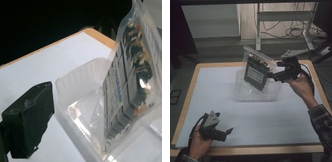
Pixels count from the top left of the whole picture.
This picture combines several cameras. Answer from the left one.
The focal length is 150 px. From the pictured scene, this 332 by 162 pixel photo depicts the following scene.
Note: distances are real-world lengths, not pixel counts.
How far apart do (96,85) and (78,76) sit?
0.260 ft

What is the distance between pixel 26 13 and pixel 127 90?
1287 mm

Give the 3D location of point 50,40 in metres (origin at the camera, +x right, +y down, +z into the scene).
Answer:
(-0.295, -0.404, 1.524)

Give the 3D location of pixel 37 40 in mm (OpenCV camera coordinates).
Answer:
(-402, -377, 1439)

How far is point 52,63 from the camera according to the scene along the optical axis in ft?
1.591

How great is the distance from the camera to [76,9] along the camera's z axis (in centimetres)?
147.1

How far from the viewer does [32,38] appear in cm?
139.8

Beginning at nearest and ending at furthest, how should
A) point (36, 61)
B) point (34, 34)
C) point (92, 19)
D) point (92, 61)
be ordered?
point (92, 61) < point (36, 61) < point (34, 34) < point (92, 19)

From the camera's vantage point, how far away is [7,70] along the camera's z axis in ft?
1.599

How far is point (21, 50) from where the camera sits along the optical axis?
1.412 metres

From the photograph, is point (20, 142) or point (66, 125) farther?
point (66, 125)

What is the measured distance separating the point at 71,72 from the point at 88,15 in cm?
147.6

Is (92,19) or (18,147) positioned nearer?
(18,147)

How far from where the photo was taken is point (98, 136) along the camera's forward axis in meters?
0.304

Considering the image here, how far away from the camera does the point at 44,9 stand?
4.249ft

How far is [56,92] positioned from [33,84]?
77mm

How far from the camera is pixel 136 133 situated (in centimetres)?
29.4
